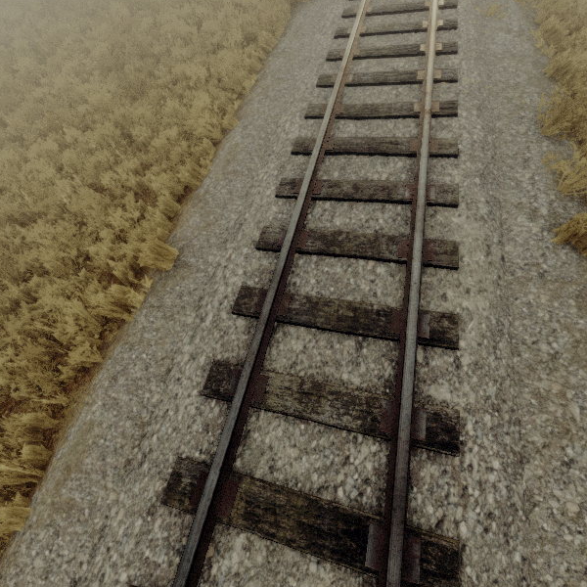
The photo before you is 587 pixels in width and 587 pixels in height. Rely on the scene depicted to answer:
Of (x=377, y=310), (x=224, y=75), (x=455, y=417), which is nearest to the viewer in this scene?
(x=455, y=417)

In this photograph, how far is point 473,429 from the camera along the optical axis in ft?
9.17

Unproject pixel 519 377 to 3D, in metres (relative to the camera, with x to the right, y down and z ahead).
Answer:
(2.24, 0.83, 3.10)

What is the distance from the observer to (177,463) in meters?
2.96

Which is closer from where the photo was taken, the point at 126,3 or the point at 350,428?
the point at 350,428

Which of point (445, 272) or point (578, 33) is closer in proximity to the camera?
point (445, 272)

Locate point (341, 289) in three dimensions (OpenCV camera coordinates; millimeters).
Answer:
(578, -47, 3746)

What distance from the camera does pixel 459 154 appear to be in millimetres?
4620

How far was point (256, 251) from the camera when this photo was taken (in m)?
4.24

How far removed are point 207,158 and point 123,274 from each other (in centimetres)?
271

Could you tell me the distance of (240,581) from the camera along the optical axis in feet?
8.14

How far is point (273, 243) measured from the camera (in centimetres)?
420

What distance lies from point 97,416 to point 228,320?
1836 mm

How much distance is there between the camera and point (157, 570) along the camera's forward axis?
2.60 metres

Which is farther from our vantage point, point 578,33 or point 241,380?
point 578,33

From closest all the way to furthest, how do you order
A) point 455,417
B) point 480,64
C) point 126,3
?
point 455,417 < point 480,64 < point 126,3

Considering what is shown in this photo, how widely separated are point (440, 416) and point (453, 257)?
1822 millimetres

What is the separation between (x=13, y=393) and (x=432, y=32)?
928 cm

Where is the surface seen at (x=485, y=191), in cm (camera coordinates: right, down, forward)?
(258, -137, 426)

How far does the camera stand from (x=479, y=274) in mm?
3600

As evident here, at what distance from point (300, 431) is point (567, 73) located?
739 cm

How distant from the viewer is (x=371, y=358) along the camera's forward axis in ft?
10.7

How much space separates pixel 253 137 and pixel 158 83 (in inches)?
169
